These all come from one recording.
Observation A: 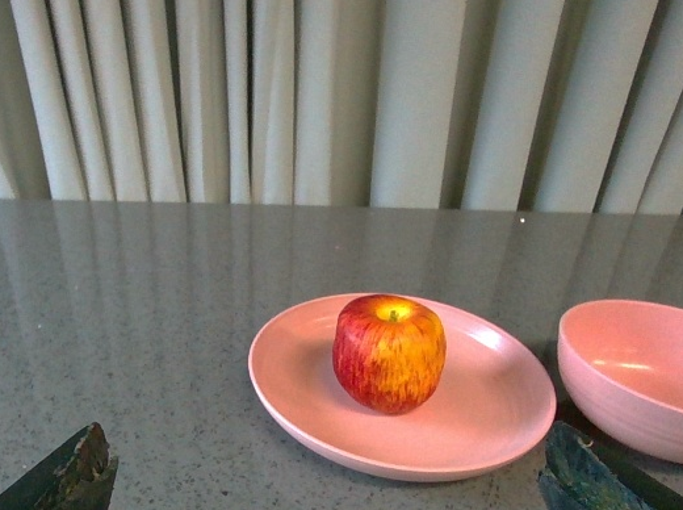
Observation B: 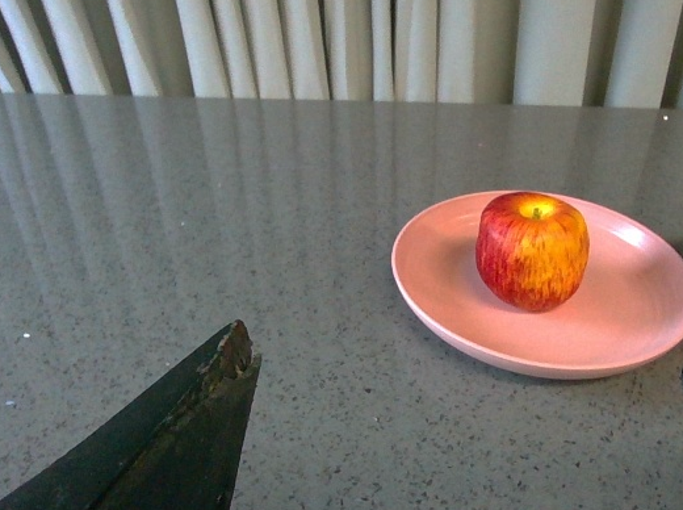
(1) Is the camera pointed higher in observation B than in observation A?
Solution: No
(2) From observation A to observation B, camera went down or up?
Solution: Down
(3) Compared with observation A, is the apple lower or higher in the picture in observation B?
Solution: Higher
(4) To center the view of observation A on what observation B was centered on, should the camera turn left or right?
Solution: Left
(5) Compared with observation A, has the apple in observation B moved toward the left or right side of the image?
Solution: Right
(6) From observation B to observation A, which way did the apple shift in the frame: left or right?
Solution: Left
